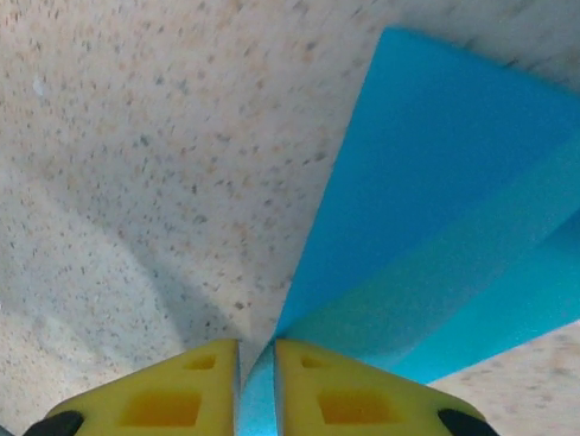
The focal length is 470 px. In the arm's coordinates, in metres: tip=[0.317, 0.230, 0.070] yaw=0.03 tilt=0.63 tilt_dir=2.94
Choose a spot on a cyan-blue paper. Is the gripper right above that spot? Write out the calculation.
Cyan-blue paper: at (467, 234)
Spot straight below the gripper: (359, 263)
Offset right in the image ≈ 0.026 m
Offset up in the image ≈ 0.014 m
Image right, in the arm's axes = (cos(yaw), sin(yaw)) = (cos(0.03), sin(0.03)) = (1.000, 0.030)
Image up, in the arm's axes = (-sin(yaw), cos(yaw)) = (-0.030, 1.000)
Move = offset right × image right + offset up × image up = 0.026 × (1.000, 0.030) + 0.014 × (-0.030, 1.000) = (0.026, 0.015) m
New position = tip + move = (0.317, 0.230) + (0.026, 0.015) = (0.343, 0.245) m
Length of the move = √(0.026² + 0.015²) = 0.030 m
Lined up (within 0.02 m)? 0.030 ≥ 0.02, so no
